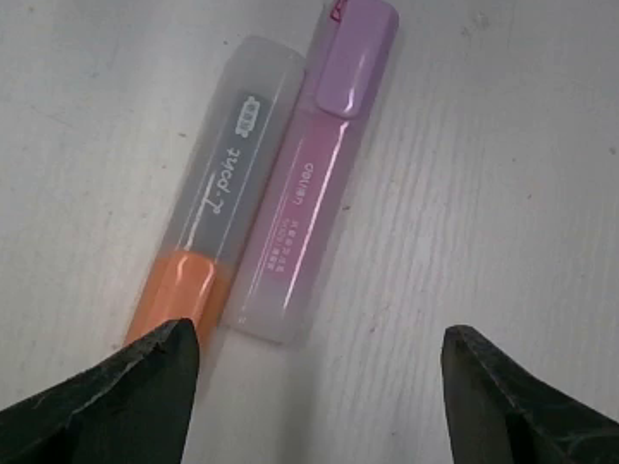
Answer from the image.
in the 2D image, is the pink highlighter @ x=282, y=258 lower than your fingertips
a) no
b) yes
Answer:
a
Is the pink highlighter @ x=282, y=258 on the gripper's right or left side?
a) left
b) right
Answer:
a
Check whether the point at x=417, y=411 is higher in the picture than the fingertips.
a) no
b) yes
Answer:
a
